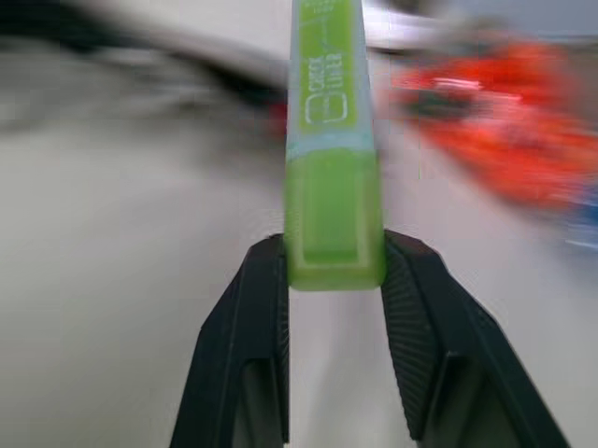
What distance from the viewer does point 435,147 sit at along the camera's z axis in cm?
30.7

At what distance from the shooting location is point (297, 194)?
0.313ft

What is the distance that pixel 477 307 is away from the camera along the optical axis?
65 millimetres

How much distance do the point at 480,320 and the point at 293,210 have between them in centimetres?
4.9

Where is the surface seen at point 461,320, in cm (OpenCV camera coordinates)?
(2.8, 1.6, 6.3)

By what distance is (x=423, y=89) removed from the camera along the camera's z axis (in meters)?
0.310

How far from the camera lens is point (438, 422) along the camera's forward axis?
65mm

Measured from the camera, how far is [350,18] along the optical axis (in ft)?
0.391

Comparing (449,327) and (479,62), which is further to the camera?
(479,62)

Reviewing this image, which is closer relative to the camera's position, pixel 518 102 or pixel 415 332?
pixel 415 332

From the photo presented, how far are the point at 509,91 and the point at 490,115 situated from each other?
0.087 feet

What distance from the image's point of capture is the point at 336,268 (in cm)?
8.7

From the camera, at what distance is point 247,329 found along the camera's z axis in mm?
63

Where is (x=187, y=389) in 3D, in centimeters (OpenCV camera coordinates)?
(-1.6, 2.5, 5.6)

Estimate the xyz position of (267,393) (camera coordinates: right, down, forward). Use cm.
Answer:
(-0.5, 2.9, 6.3)

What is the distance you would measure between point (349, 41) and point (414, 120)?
21.9 cm

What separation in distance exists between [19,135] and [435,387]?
0.220 m

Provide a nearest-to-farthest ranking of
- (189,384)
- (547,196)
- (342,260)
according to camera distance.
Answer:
(189,384), (342,260), (547,196)

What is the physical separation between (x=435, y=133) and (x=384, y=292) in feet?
0.828

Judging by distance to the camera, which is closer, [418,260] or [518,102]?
[418,260]

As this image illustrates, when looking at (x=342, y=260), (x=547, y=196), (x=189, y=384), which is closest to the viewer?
(x=189, y=384)

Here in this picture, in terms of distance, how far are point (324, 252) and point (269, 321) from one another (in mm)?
28

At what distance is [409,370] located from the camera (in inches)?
2.76
